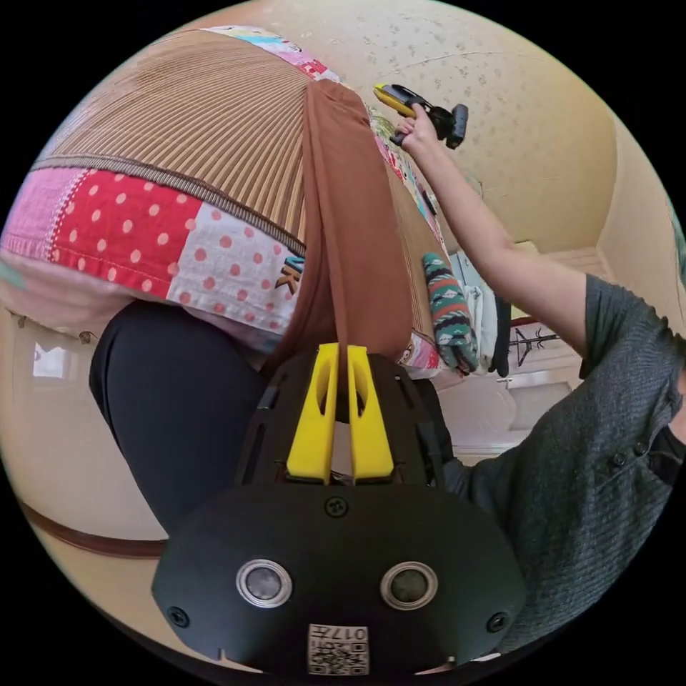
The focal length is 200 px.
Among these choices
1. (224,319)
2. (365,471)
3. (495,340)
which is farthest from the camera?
(495,340)

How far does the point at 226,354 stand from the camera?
0.558ft

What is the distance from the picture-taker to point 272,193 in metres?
0.166

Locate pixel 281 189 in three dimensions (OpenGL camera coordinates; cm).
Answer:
(-7.4, 18.3, -17.8)

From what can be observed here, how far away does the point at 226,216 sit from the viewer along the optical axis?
12.6cm

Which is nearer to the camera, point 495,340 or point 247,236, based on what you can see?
point 247,236

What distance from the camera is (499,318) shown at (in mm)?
762

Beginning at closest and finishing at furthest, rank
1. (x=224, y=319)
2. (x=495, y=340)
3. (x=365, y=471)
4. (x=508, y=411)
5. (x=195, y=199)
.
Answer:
(x=365, y=471) → (x=195, y=199) → (x=224, y=319) → (x=495, y=340) → (x=508, y=411)

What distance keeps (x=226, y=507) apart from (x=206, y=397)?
125mm

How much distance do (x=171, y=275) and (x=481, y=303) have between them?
105.3 centimetres

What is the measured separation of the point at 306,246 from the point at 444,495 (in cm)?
22.3

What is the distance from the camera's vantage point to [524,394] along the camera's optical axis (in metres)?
2.025

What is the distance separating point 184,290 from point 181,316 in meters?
0.030

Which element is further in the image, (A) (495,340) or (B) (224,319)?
(A) (495,340)

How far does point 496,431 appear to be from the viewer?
7.325 ft

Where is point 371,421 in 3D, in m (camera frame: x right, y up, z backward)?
(0.010, -0.029, -0.077)

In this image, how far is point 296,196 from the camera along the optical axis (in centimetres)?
19.8

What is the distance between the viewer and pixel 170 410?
11.5cm

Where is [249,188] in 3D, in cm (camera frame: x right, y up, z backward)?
(-9.3, 15.5, -14.2)

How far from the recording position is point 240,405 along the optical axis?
0.533ft

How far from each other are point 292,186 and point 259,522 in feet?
0.967

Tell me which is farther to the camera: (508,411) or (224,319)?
(508,411)

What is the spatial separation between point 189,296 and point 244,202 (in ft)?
0.318
